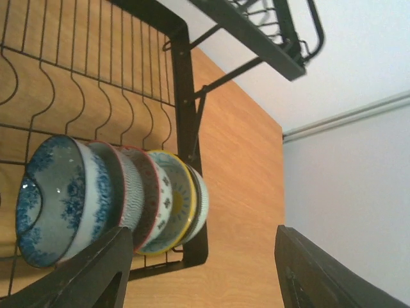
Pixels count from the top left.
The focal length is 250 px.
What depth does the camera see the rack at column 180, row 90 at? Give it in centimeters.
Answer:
Along the camera's viewing axis, the rack at column 180, row 90 is 43.2 cm out.
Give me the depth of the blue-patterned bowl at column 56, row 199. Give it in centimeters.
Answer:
Relative to the camera, the blue-patterned bowl at column 56, row 199 sits at a depth of 26.0 cm.
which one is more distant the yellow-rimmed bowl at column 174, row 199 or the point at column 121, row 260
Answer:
Of the pair the yellow-rimmed bowl at column 174, row 199 and the point at column 121, row 260, the one farther out is the yellow-rimmed bowl at column 174, row 199.
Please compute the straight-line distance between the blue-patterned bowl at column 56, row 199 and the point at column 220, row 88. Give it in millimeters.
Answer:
The estimated distance from the point at column 220, row 88 to the blue-patterned bowl at column 56, row 199 is 437 mm.
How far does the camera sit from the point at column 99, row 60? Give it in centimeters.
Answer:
Seen from the camera, the point at column 99, row 60 lies at a depth of 36.2 cm.
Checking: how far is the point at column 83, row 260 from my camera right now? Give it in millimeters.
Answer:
The camera sees the point at column 83, row 260 at a depth of 65 mm.
